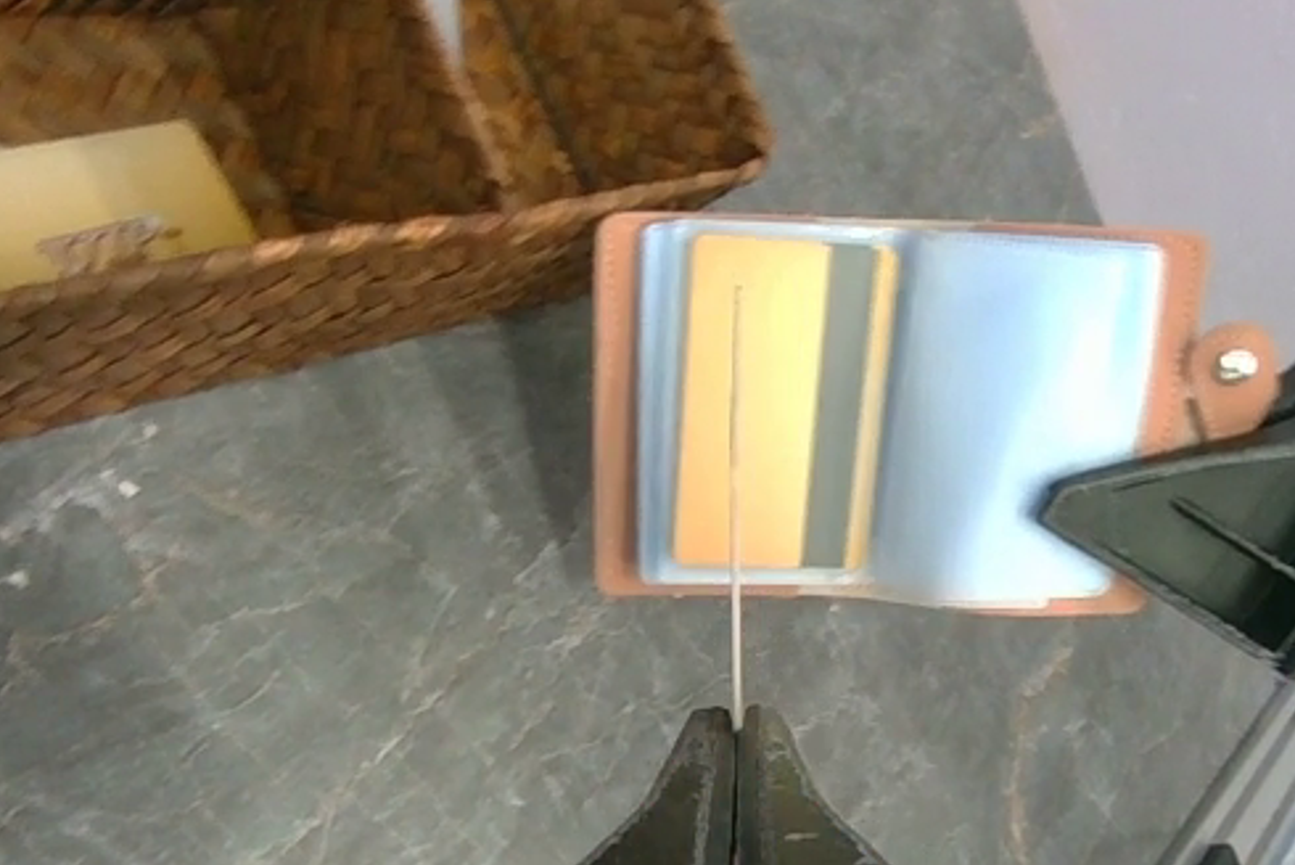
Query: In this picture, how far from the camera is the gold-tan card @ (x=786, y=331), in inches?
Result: 11.6in.
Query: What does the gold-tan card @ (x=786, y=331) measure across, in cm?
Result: 5.4cm.
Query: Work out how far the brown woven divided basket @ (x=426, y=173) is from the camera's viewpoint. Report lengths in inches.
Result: 10.5in.
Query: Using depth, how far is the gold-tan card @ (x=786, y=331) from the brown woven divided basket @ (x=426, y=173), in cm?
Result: 9.5cm.
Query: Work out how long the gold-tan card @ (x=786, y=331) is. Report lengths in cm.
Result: 8.5cm.
